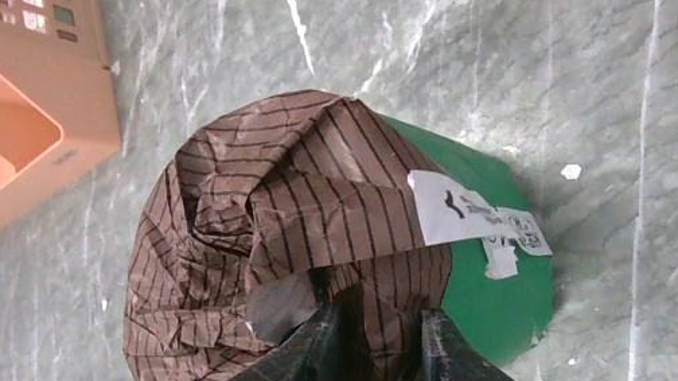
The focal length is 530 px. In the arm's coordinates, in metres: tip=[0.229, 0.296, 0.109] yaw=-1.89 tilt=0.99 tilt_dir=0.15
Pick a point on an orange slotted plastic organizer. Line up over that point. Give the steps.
Orange slotted plastic organizer: at (49, 115)
Going straight down, the gripper lands at: (396, 315)
Gap right in the image ≈ -0.324 m
Gap up in the image ≈ 0.105 m
Image right, in the arm's axes = (cos(yaw), sin(yaw)) = (cos(-1.89), sin(-1.89)) = (-0.314, -0.949)
Image up, in the arm's axes = (-sin(yaw), cos(yaw)) = (0.949, -0.314)
Move = gap right · image right + gap up · image up = -0.324 · (-0.314, -0.949) + 0.105 · (0.949, -0.314) = (0.201, 0.275) m
Goal = tip + move = (0.229, 0.296) + (0.201, 0.275) = (0.430, 0.571) m
Distance to move = √(0.201² + 0.275²) = 0.341 m
Lined up before moving (within 0.02 m)? 0.341 ≥ 0.02, so no
